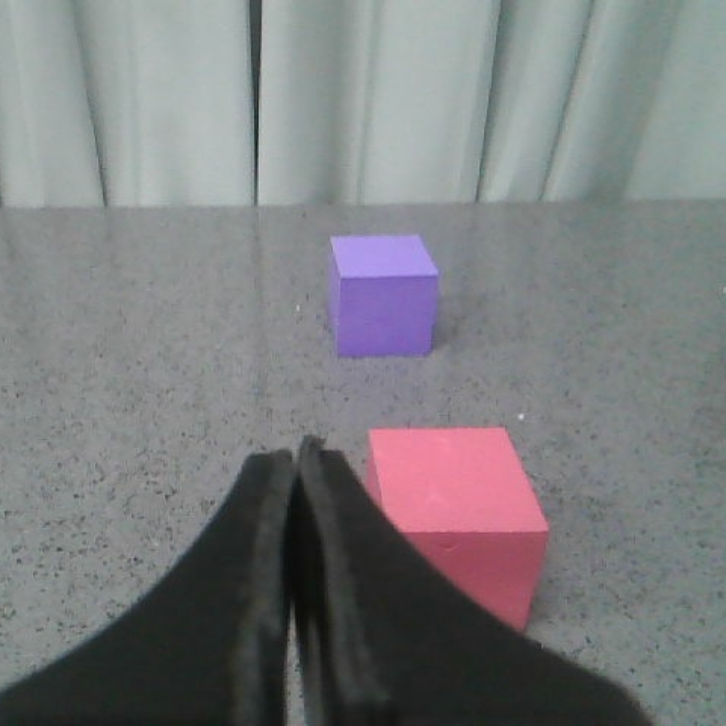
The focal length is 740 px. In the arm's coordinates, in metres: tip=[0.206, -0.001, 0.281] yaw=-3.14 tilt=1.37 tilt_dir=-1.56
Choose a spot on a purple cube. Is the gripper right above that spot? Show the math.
Purple cube: pixel (384, 279)
Spot straight below the gripper: below the picture
Gap right in the picture ≈ 0.060 m
Gap up in the picture ≈ 0.317 m
Picture right, in the arm's axes = (cos(yaw), sin(yaw)) = (cos(-3.14), sin(-3.14)) = (-1.000, -0.002)
Picture up, in the arm's axes = (-sin(yaw), cos(yaw)) = (0.002, -1.000)
Move = gap right · picture right + gap up · picture up = 0.060 · (-1.000, -0.002) + 0.317 · (0.002, -1.000) = (-0.059, -0.317) m
New position = tip + move = (0.206, -0.001) + (-0.059, -0.317) = (0.147, -0.318) m
Length of the move = √((-0.059)² + (-0.317)²) = 0.322 m
Lined up (within 0.02 m)? 0.322 ≥ 0.02, so no
